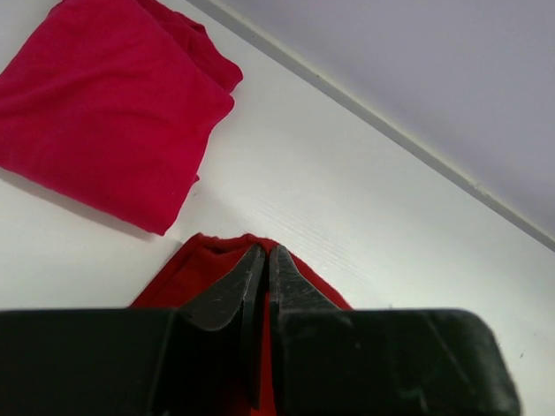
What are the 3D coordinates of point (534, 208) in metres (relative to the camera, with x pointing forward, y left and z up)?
(0.514, -0.390, 0.000)

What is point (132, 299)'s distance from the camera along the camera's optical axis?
0.254 meters

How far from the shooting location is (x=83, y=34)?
0.238 meters

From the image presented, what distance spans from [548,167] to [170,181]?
47.4 centimetres

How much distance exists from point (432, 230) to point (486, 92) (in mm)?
169

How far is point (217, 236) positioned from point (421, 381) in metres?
0.277

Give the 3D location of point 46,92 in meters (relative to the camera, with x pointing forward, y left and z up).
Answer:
(0.229, 0.152, 0.076)

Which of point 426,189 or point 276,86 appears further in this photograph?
point 426,189

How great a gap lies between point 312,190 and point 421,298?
170 mm

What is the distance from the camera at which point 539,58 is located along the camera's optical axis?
341mm

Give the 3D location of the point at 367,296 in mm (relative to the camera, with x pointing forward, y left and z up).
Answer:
(345, -90, -89)

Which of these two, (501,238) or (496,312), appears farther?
(501,238)

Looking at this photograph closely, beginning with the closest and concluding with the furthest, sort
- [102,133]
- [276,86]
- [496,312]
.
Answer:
[102,133]
[276,86]
[496,312]

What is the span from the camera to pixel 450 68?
1.245ft

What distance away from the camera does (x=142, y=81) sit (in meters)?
0.252

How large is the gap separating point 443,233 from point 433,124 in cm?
14.4

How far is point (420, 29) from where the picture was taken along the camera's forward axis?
0.357 m

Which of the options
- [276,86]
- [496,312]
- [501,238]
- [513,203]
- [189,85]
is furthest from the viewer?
[513,203]

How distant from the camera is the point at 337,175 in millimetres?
381

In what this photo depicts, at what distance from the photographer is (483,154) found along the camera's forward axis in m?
0.463

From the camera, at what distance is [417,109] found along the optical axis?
441 mm

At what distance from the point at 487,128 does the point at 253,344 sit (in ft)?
1.486
